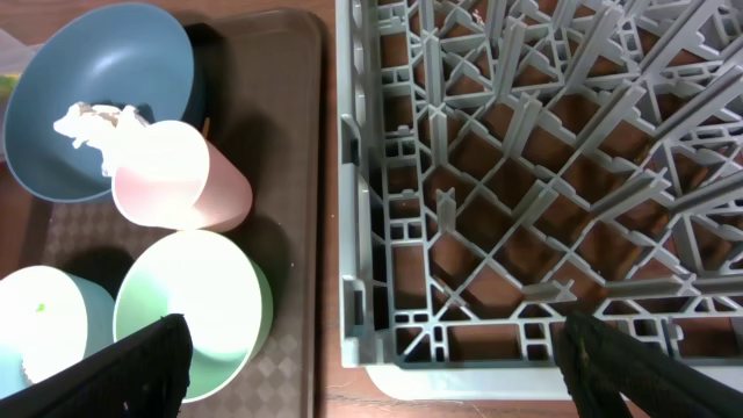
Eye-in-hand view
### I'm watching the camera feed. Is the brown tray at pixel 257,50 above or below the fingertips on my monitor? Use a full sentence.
The brown tray at pixel 257,50 appears above the fingertips in the image.

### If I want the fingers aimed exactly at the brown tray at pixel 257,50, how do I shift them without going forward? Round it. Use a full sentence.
Move 11 centimetres to the left and 6 centimetres up to align with the brown tray at pixel 257,50.

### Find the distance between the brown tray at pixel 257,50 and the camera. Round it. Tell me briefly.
Estimated at 37 centimetres.

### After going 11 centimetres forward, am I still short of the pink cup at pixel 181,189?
Yes

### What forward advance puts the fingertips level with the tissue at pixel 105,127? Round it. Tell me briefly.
Approximately 28 centimetres.

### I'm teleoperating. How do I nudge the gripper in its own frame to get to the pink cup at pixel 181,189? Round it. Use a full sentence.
It's 15 centimetres to the left, 4 centimetres down and 20 centimetres forward.

